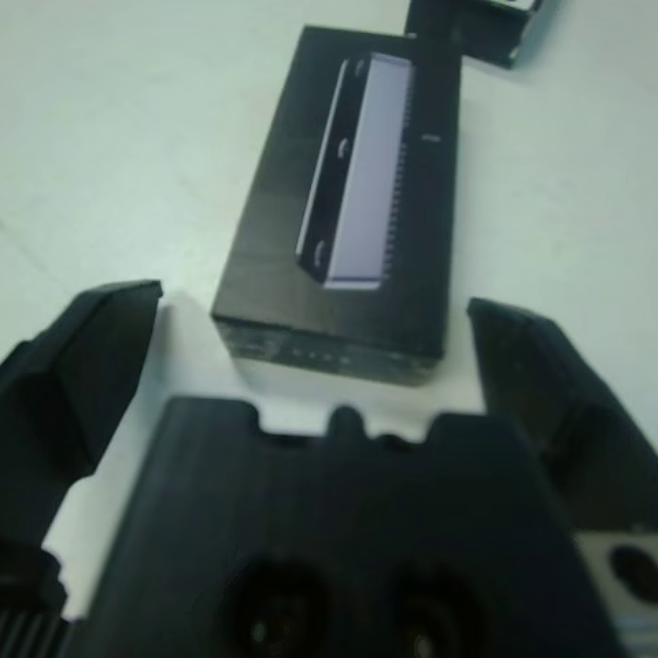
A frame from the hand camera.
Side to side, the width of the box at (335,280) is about 5.3 centimetres.
